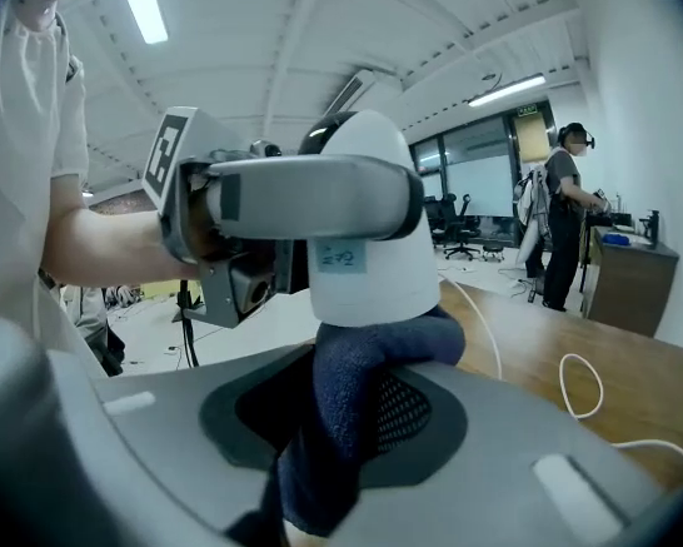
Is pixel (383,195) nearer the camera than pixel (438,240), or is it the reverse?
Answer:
pixel (383,195)
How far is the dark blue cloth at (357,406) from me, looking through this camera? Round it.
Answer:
0.1 m
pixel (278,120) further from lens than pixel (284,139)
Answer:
no
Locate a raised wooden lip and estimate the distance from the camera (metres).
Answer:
can't see any raised wooden lip
